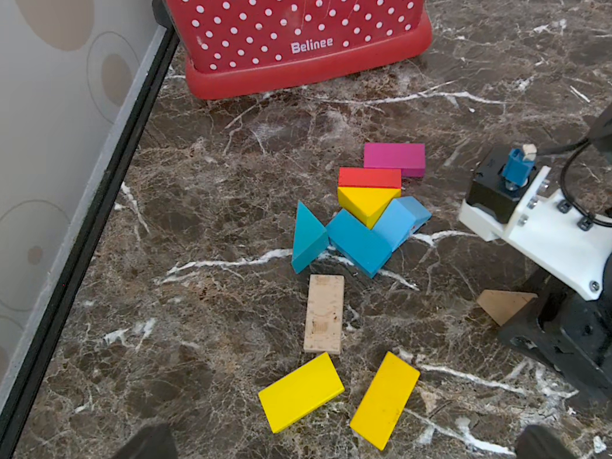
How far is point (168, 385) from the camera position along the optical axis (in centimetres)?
33.3

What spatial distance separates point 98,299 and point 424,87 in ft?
1.271

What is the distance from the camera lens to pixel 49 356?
0.377m

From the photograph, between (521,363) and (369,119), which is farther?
(369,119)

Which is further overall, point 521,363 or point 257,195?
point 257,195

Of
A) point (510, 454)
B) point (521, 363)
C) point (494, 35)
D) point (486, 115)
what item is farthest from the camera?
point (494, 35)

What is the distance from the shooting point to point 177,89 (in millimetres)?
474

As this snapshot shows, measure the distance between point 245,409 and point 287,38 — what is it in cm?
32.3

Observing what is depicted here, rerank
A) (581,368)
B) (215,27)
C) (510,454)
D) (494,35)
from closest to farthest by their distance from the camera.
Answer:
(581,368) < (510,454) < (215,27) < (494,35)

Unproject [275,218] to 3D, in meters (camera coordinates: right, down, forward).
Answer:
(-0.028, -0.011, 0.385)

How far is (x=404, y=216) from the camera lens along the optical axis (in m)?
0.342

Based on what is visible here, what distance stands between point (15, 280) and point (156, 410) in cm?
20.0

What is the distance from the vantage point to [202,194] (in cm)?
40.8

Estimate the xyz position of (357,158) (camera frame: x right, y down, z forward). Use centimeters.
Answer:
(5.5, -6.9, 40.2)

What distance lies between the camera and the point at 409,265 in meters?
0.347

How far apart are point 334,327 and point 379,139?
0.641 ft

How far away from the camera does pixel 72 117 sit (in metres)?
0.456

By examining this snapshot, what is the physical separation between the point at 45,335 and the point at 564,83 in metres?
0.599

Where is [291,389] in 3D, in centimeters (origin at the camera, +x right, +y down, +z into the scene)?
(-1.0, 11.5, 30.3)

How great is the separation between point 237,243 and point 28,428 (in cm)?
21.2

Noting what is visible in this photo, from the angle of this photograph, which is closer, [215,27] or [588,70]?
[215,27]

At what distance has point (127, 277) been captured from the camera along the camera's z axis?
37.9cm

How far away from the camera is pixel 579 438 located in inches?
10.72
